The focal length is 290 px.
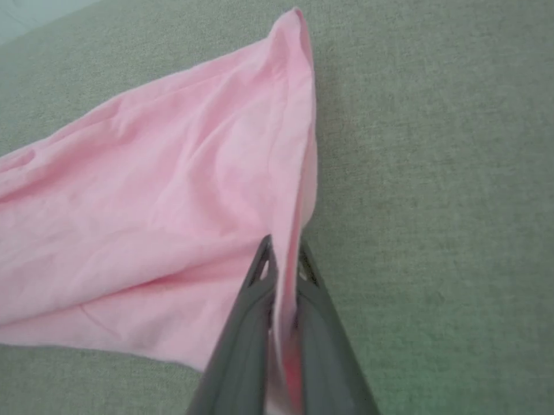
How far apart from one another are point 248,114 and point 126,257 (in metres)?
0.089

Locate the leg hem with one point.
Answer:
(294, 144)

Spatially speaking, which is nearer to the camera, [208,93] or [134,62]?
[208,93]

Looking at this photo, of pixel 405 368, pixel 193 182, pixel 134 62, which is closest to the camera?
pixel 405 368

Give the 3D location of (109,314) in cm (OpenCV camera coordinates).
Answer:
(-7.9, 5.1, 13.4)

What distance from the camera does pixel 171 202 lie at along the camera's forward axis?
0.137 metres

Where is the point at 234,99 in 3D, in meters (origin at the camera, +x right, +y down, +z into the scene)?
(-0.022, -0.055, 0.145)

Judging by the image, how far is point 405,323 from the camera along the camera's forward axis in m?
0.107

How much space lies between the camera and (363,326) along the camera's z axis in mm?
111

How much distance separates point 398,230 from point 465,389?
0.061 meters

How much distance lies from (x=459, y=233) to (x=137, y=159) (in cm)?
15.9

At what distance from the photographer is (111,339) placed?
0.440ft

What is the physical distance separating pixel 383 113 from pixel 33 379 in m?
0.228

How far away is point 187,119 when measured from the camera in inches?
6.04

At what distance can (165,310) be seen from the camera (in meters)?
0.126

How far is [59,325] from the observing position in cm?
14.5

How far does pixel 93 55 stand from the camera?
230mm
